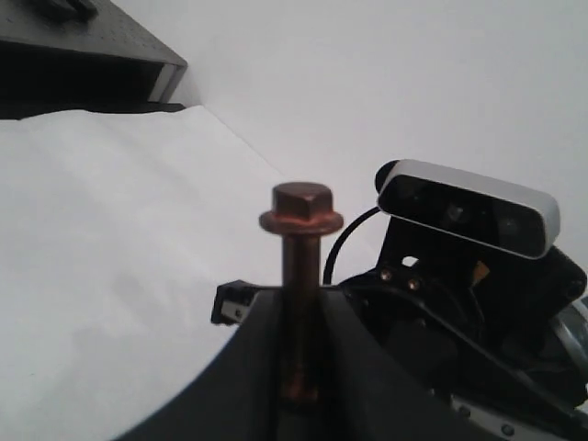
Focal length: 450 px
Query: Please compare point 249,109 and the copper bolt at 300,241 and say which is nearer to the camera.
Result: copper bolt at 300,241
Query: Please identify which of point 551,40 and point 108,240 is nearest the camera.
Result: point 108,240
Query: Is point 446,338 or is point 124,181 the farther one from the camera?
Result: point 124,181
